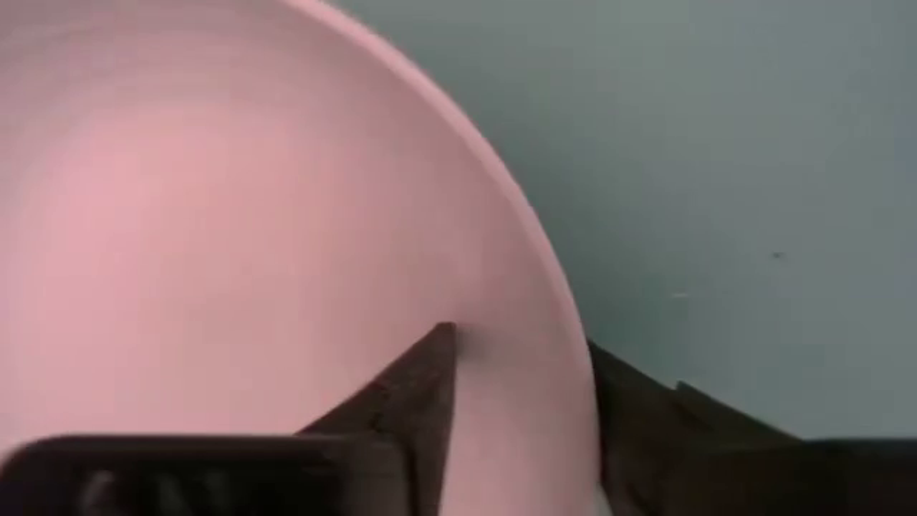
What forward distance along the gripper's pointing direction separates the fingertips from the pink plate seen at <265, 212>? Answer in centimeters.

0.6 centimeters

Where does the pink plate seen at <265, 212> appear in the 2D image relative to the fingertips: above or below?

above

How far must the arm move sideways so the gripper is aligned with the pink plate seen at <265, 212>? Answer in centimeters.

left: 5.5 centimeters

